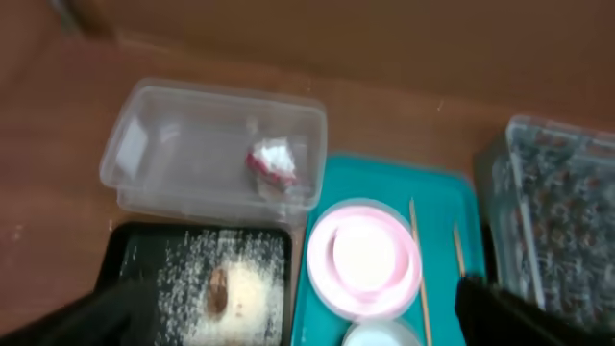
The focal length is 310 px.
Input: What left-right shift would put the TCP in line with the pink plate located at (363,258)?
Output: Right: 9.0 cm
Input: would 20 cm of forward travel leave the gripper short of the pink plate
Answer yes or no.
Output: Yes
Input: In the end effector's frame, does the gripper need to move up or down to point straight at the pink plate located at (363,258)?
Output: Down
